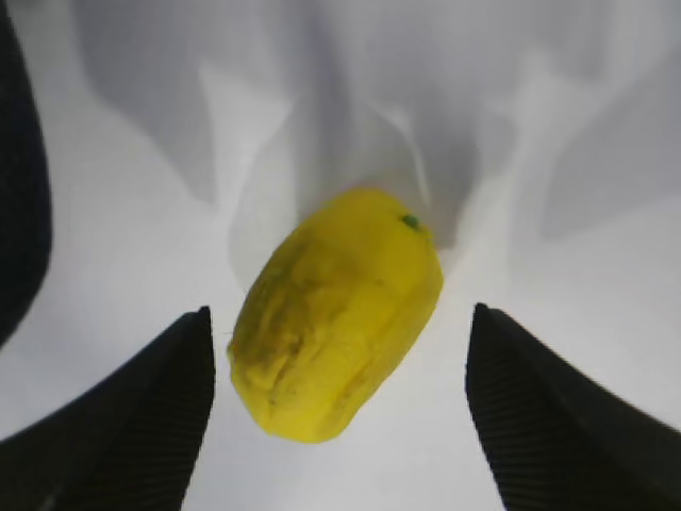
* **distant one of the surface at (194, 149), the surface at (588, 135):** surface at (194, 149)
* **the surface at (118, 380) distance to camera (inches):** 3.4
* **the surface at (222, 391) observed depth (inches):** 7.2
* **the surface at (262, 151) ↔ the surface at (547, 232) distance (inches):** 3.3
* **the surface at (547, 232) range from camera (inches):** 5.7
